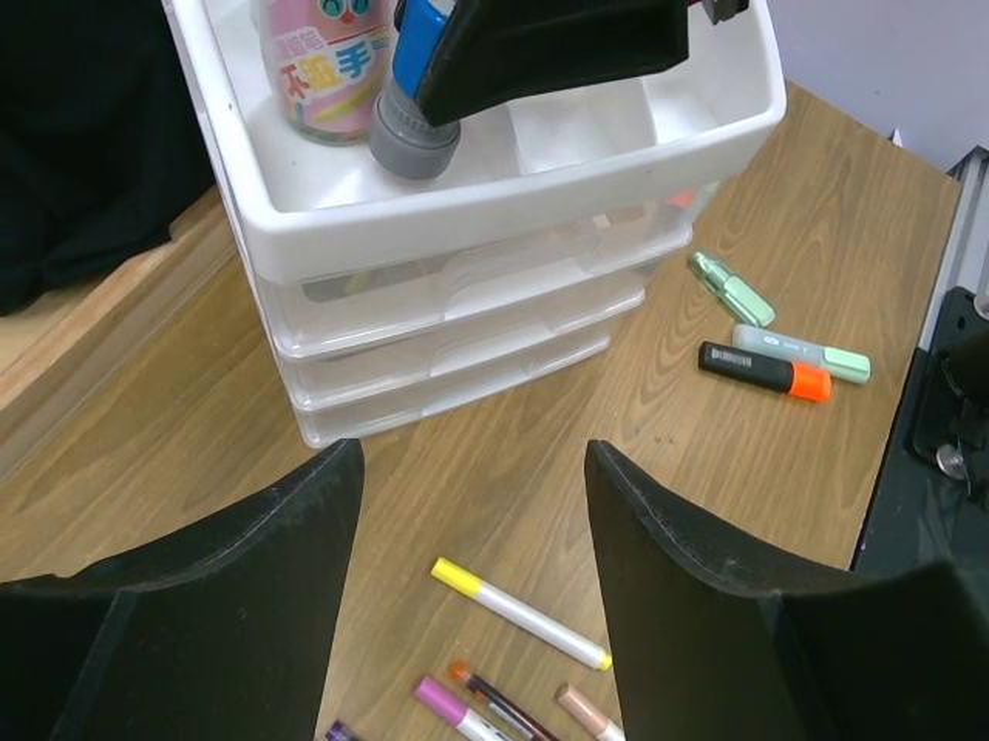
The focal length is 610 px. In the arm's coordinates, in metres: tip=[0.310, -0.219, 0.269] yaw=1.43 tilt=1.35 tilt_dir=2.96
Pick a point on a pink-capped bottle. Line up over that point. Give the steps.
Pink-capped bottle: at (325, 47)
Going straight down, the gripper lands at: (416, 593)
Offset right in the picture ≈ -0.052 m
Offset up in the picture ≈ 0.138 m
Picture right, in the arm's axes = (cos(yaw), sin(yaw)) = (cos(1.43), sin(1.43)) = (0.140, 0.990)
Picture up, in the arm's axes = (-sin(yaw), cos(yaw)) = (-0.990, 0.140)
Move = offset right * picture right + offset up * picture up = -0.052 * (0.140, 0.990) + 0.138 * (-0.990, 0.140) = (-0.144, -0.032) m
Goal = tip + move = (0.310, -0.219) + (-0.144, -0.032) = (0.166, -0.251) m
Length of the move = sqrt((-0.144)^2 + (-0.032)^2) = 0.148 m
Lined up before moving (within 0.02 m)? 0.148 >= 0.02, so no
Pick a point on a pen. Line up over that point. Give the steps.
Pen: at (499, 703)
Going straight down, the gripper lands at: (416, 593)
Offset right in the picture ≈ 0.050 m
Offset up in the picture ≈ -0.061 m
Picture right, in the arm's axes = (cos(yaw), sin(yaw)) = (cos(1.43), sin(1.43)) = (0.140, 0.990)
Picture up, in the arm's axes = (-sin(yaw), cos(yaw)) = (-0.990, 0.140)
Move = offset right * picture right + offset up * picture up = 0.050 * (0.140, 0.990) + (-0.061) * (-0.990, 0.140) = (0.067, 0.041) m
Goal = tip + move = (0.310, -0.219) + (0.067, 0.041) = (0.377, -0.178) m
Length of the move = sqrt(0.067^2 + 0.041^2) = 0.079 m
Lined up before moving (within 0.02 m)? 0.079 >= 0.02, so no
